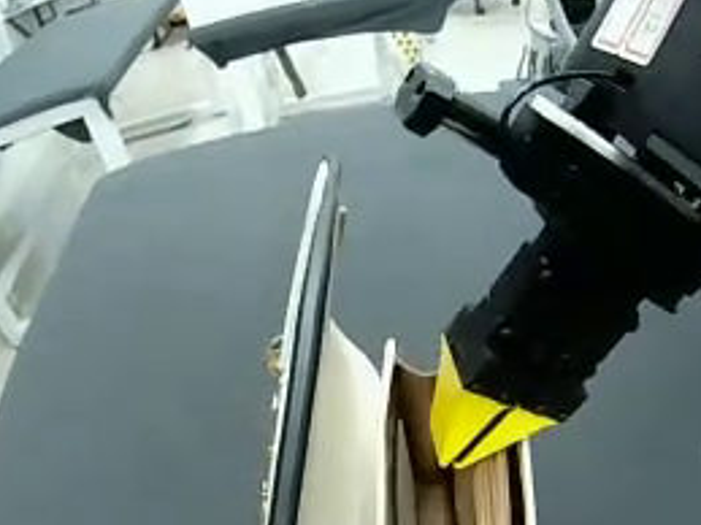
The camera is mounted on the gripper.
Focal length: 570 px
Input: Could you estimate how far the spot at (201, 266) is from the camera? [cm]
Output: Roughly 54cm.
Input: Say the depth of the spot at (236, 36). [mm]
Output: Close to 1381mm.
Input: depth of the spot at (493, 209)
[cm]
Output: 54cm, roughly.
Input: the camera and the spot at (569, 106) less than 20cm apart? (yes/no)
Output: Yes.
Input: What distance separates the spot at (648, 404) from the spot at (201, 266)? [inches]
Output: About 16in apart.
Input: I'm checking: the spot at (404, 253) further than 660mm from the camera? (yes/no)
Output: No.
